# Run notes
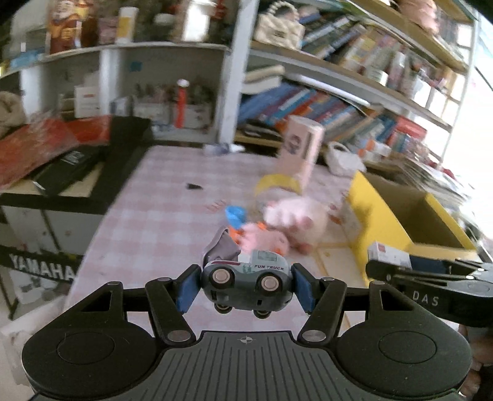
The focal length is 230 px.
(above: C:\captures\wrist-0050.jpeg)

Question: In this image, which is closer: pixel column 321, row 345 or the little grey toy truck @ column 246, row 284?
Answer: pixel column 321, row 345

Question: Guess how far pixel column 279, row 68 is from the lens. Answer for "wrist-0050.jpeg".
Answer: 59.0 centimetres

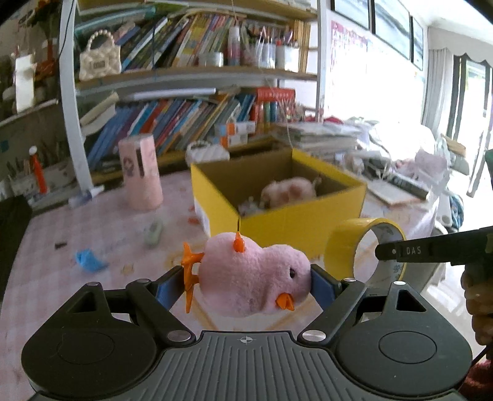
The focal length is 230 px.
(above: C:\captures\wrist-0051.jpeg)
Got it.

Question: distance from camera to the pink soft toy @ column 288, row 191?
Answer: 40.8 centimetres

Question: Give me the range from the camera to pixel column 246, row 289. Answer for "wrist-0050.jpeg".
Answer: 12.4 centimetres

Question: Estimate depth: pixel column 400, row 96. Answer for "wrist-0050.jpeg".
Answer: 59.8 centimetres

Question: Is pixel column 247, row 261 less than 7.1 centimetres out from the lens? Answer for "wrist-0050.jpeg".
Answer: no

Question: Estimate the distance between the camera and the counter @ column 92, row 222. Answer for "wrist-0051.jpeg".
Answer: 45.1 centimetres

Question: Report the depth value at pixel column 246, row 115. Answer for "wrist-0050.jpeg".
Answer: 68.9 centimetres

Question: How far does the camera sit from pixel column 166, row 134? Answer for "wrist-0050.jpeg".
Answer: 67.6 centimetres

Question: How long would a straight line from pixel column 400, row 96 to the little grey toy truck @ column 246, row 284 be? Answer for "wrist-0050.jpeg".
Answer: 83.8 centimetres

